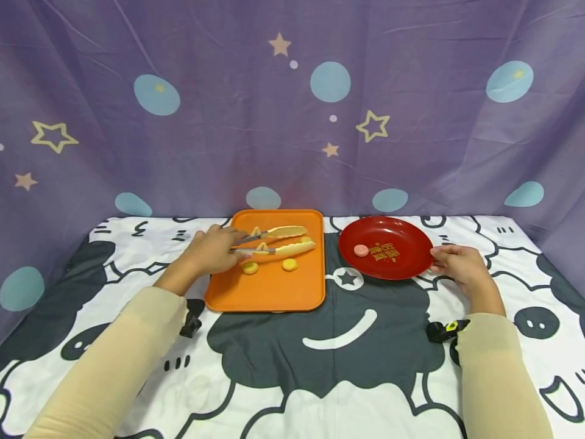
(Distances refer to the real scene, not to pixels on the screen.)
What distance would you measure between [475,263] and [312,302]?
0.297m

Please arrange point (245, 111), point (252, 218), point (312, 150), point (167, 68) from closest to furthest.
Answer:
1. point (167, 68)
2. point (245, 111)
3. point (312, 150)
4. point (252, 218)

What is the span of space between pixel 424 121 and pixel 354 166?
16.5cm

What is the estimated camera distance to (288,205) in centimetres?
72.5

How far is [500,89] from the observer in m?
0.494

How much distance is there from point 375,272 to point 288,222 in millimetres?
246

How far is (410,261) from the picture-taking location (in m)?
0.584

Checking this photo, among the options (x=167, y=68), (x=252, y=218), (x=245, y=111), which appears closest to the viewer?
(x=167, y=68)

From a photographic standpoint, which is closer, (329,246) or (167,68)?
(167,68)

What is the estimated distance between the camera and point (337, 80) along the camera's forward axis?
502 millimetres

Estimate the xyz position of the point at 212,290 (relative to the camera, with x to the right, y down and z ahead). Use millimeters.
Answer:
(-149, 149, 561)

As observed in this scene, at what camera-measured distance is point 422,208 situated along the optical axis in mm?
713

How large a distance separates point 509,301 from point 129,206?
0.849 m

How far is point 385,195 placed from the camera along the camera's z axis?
67.2cm

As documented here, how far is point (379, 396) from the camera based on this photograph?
0.403m

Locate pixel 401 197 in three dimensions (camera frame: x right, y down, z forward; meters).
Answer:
(0.263, -0.058, 0.679)

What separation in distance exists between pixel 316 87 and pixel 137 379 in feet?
1.801

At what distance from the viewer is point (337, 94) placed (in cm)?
52.3

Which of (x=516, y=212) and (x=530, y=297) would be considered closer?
(x=530, y=297)

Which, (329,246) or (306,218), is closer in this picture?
(329,246)

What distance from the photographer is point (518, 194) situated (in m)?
0.618

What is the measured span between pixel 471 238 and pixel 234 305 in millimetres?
537

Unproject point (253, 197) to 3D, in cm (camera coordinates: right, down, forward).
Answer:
(-9.4, -5.9, 71.2)
